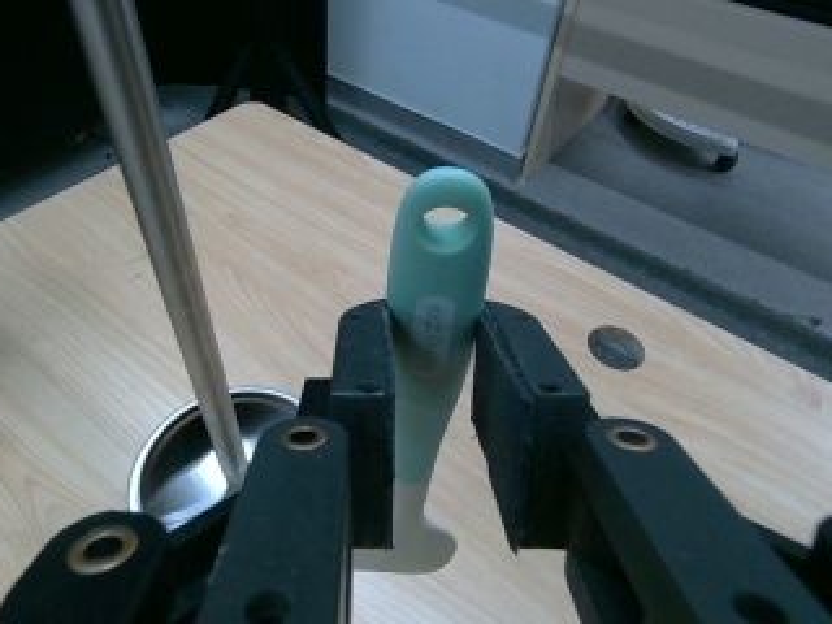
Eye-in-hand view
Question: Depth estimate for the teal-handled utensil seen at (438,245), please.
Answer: 94 mm.

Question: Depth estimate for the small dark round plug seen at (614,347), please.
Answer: 494 mm.

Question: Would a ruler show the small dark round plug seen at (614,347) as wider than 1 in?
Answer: yes

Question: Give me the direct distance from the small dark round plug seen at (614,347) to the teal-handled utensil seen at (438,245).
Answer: Roughly 446 mm in a straight line.

